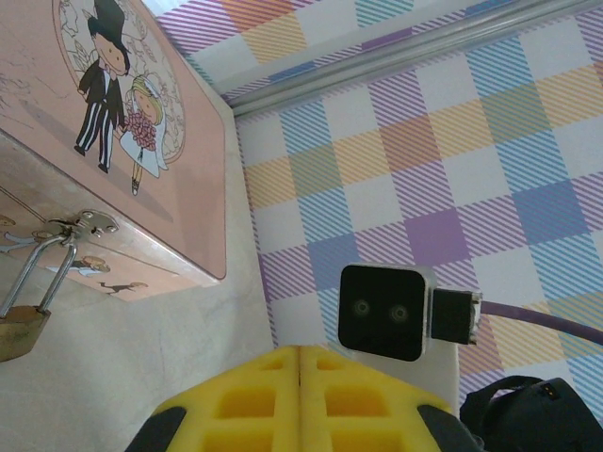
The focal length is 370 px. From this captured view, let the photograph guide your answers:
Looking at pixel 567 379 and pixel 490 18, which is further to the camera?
pixel 490 18

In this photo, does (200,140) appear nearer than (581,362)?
Yes

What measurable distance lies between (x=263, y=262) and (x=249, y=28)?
390mm

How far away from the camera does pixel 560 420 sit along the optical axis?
0.619 ft

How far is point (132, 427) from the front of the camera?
0.890 ft

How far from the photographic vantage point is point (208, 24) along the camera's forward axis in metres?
0.525

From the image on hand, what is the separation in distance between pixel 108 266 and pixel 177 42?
43.4cm

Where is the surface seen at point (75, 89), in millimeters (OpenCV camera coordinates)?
(-107, -67, 177)

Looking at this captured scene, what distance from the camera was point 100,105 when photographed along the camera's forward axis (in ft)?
0.632

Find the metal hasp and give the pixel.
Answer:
(88, 225)

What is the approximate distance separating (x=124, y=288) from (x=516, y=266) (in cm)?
57.2

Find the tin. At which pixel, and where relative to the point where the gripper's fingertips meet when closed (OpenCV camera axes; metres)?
(161, 123), offset (-0.092, -0.105, 0.156)

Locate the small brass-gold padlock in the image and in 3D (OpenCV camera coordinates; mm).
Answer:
(19, 330), at (-141, 53, 187)

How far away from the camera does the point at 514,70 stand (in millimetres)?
627

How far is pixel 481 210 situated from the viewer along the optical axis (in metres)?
0.610

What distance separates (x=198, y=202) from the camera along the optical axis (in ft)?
0.897

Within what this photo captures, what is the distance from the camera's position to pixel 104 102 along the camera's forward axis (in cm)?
19.7

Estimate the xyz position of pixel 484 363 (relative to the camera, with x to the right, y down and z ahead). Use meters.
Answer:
(0.297, 0.215, 0.577)

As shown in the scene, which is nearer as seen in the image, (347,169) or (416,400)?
(416,400)

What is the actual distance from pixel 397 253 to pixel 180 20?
487 mm
